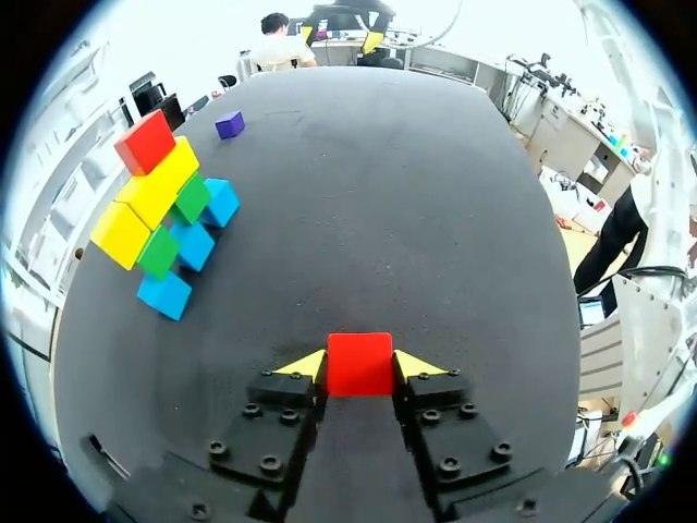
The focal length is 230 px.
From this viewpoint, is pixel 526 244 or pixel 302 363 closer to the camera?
pixel 302 363

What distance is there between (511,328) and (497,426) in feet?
0.235

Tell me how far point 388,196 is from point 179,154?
0.559 feet

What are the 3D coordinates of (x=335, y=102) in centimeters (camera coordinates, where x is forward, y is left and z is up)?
(30.2, 3.7, 26.7)

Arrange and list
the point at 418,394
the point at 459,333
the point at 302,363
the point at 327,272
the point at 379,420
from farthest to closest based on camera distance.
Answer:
1. the point at 327,272
2. the point at 459,333
3. the point at 379,420
4. the point at 302,363
5. the point at 418,394

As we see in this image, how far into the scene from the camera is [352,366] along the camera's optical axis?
0.099 meters

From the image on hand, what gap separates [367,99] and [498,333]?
37.9 centimetres

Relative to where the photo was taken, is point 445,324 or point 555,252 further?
point 555,252

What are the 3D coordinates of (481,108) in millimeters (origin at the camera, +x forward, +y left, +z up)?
(331, -248, 321)

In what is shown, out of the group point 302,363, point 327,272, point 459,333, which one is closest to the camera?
point 302,363

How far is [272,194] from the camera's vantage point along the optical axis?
0.196m

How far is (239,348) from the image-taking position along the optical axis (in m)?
0.131

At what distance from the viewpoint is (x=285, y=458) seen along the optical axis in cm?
4.3

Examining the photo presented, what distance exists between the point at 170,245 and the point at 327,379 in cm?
13.4

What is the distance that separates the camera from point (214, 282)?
15.3 centimetres

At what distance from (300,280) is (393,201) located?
0.103 m

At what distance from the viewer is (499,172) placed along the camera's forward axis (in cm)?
22.2

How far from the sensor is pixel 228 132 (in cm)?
24.9

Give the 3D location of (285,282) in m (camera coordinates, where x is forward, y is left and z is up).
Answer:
(0.154, 0.051, -0.011)

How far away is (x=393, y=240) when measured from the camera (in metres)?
0.171

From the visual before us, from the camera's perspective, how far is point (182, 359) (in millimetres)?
123

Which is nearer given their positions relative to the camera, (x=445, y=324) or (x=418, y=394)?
(x=418, y=394)

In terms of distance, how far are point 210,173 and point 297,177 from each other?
0.123 metres
